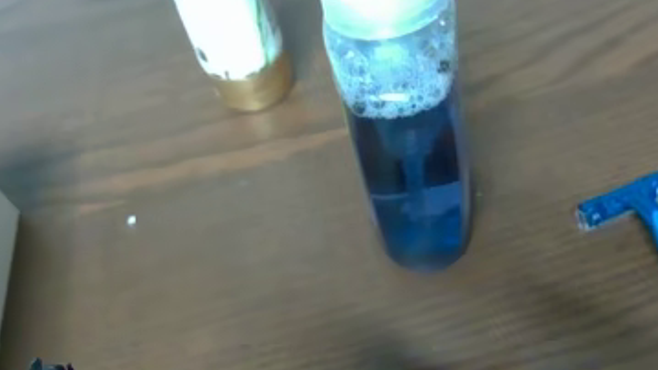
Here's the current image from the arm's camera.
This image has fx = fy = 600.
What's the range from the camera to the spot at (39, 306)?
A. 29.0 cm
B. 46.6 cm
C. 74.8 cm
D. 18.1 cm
A. 29.0 cm
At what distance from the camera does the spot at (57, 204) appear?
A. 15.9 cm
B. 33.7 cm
B. 33.7 cm
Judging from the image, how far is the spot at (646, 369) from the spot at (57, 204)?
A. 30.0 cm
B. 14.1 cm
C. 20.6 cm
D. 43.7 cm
A. 30.0 cm
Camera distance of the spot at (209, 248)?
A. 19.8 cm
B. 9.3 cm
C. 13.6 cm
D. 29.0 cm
D. 29.0 cm
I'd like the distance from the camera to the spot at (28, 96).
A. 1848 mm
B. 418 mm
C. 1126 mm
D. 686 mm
B. 418 mm
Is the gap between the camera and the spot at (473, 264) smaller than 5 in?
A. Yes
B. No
B. No
